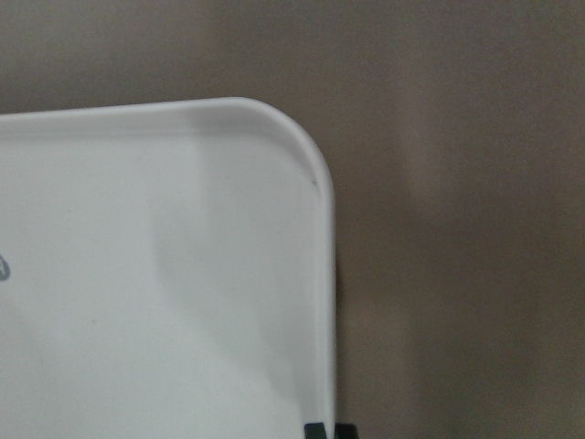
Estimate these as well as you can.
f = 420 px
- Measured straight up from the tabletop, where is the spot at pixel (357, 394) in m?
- It's 0.000 m up.
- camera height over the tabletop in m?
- The camera is at 0.192 m.
